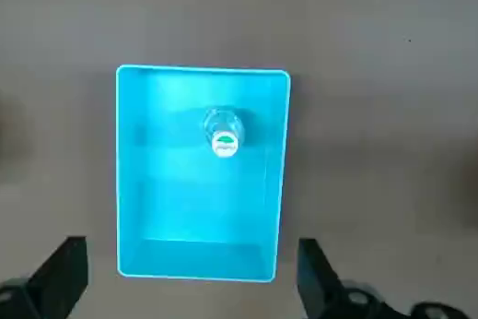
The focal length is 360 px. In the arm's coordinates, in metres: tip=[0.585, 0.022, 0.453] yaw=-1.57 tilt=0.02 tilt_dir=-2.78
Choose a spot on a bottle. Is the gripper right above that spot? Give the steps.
Bottle: pixel (223, 133)
Spot straight below the gripper: (209, 132)
Offset right in the image ≈ 0.017 m
Offset up in the image ≈ 0.005 m
Image right, in the arm's axes = (cos(yaw), sin(yaw)) = (cos(-1.57), sin(-1.57)) = (0.001, -1.000)
Image up, in the arm's axes = (-sin(yaw), cos(yaw)) = (1.000, 0.001)
Move = offset right × image right + offset up × image up = 0.017 × (0.001, -1.000) + 0.005 × (1.000, 0.001) = (0.005, -0.017) m
Goal = tip + move = (0.585, 0.022) + (0.005, -0.017) = (0.590, 0.005) m
Distance to move = √(0.005² + (-0.017)²) = 0.018 m
Lined up (within 0.02 m)? 0.018 < 0.02, so yes
